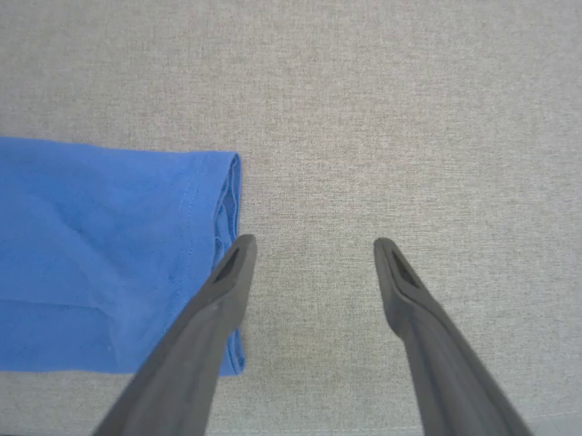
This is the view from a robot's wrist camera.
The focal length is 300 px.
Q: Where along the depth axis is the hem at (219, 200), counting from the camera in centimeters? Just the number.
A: 15.2
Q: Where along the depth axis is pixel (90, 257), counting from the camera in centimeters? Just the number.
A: 16.0
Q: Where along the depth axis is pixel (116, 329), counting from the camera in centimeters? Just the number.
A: 15.6
